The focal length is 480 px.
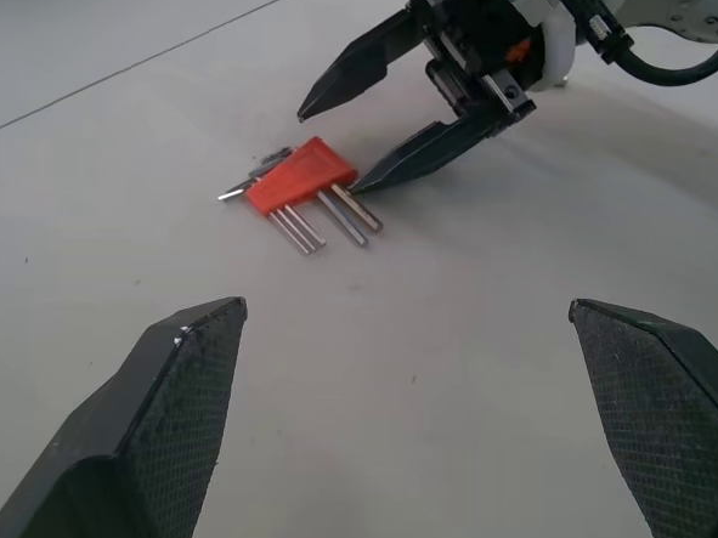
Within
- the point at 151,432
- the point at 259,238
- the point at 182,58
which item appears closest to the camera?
the point at 151,432

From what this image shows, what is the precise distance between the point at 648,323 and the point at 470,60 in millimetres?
161

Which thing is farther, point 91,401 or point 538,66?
point 538,66

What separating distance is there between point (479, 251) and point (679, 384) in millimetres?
142

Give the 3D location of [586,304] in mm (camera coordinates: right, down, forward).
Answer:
(45, 7, 95)

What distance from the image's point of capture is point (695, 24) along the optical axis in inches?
8.67

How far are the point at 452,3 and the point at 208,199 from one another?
13.7 centimetres

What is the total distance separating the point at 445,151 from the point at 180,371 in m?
0.17

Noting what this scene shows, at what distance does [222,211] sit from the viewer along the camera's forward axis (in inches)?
8.28

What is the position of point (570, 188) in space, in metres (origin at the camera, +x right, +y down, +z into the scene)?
(0.104, -0.040, 0.235)

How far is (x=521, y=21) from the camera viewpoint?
0.671ft

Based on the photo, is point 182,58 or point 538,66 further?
point 182,58

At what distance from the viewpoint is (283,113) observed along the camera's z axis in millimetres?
252

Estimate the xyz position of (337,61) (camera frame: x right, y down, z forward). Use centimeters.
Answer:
(-1.1, -10.0, 23.2)

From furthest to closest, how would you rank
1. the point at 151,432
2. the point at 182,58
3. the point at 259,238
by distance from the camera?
the point at 182,58 → the point at 259,238 → the point at 151,432

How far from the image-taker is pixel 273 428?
14.0cm

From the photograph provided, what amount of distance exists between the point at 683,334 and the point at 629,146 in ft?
0.74

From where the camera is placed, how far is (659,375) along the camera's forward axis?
2.83 inches

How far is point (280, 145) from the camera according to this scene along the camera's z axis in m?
0.24

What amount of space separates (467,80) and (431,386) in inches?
5.31

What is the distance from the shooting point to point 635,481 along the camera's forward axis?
7.9 centimetres

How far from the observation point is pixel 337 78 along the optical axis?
0.752 ft
